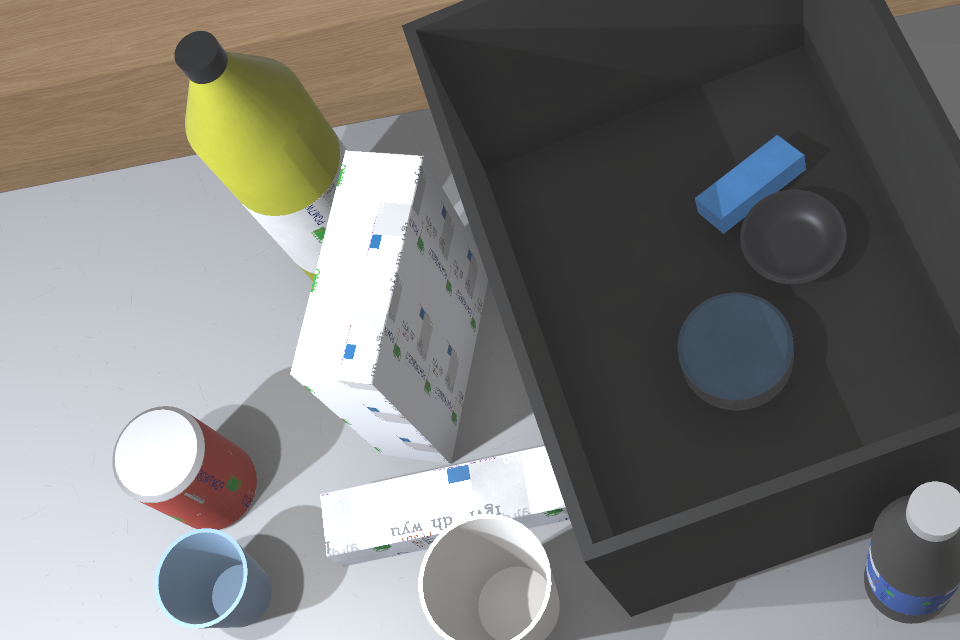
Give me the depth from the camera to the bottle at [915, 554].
Approximately 76.7 centimetres
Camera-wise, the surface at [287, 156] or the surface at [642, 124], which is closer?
The surface at [287, 156]
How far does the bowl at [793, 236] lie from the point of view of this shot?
Approximately 103.2 centimetres
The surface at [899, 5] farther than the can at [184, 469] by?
Approximately 112.6 centimetres
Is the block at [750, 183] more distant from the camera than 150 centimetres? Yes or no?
No
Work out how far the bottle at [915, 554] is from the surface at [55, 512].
Approximately 69.4 centimetres
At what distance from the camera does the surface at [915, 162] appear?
Approximately 88.9 centimetres
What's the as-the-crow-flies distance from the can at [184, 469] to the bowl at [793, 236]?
Approximately 49.8 centimetres
